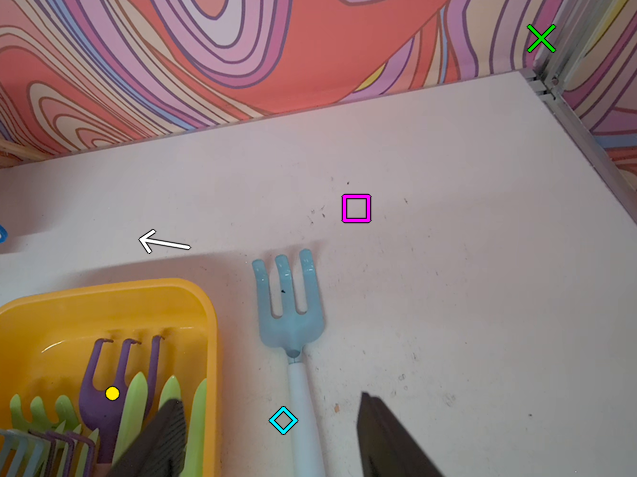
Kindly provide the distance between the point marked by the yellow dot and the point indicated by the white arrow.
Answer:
around 178 millimeters
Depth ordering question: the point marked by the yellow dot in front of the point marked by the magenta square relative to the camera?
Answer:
yes
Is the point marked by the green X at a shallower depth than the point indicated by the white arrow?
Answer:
no
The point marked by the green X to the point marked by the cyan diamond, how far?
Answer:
around 580 millimeters
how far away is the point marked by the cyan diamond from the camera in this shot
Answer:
around 286 millimeters
